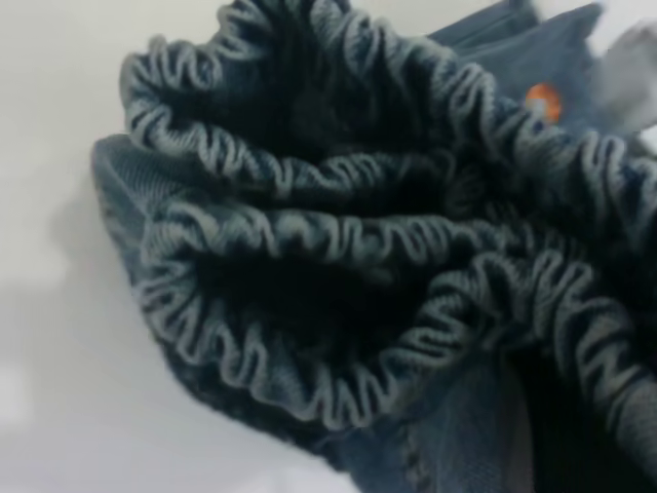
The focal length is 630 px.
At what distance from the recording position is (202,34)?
327 millimetres

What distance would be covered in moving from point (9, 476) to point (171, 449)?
0.200 ft

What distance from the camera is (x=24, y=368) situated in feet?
0.834

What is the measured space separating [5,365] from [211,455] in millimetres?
91

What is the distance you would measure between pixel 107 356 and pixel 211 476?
0.068m

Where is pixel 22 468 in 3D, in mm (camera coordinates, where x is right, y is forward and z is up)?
(-121, 245, -83)

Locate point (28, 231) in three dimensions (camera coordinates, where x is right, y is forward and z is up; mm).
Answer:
(-131, 271, 10)

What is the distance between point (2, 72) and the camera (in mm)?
284

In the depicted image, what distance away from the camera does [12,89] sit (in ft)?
0.931

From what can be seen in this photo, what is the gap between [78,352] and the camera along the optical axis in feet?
0.862

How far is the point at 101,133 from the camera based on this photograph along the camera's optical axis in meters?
0.293

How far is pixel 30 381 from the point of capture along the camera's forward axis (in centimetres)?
25.3

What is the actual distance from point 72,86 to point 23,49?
1.05 inches

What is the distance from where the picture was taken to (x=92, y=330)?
0.267 m

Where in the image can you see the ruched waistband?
(339, 248)
